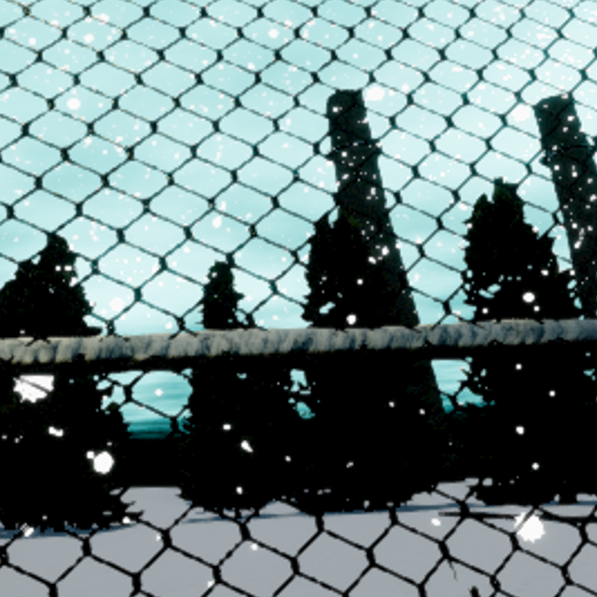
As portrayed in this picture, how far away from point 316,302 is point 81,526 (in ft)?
55.2

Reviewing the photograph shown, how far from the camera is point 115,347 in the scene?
1510 millimetres

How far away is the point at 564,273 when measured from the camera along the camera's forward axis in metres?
31.3

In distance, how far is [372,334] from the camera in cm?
170

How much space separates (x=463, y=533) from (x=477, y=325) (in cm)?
1755

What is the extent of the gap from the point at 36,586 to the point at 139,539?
11.2 m

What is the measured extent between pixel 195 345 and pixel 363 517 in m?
27.4

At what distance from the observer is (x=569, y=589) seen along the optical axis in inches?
368

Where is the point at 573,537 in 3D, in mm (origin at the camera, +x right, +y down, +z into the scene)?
(4966, 4304, 15884)

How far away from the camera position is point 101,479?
125ft

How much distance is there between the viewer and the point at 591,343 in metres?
1.88

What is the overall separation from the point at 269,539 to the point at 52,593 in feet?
61.0

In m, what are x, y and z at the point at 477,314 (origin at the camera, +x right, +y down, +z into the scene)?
(7.04, 0.30, 32.17)

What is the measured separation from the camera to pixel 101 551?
18.2 metres

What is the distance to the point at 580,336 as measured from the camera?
1855 millimetres

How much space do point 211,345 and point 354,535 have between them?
18594mm

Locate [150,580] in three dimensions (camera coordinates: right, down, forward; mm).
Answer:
(-2411, 4261, 11807)

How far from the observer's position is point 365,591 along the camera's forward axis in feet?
32.0
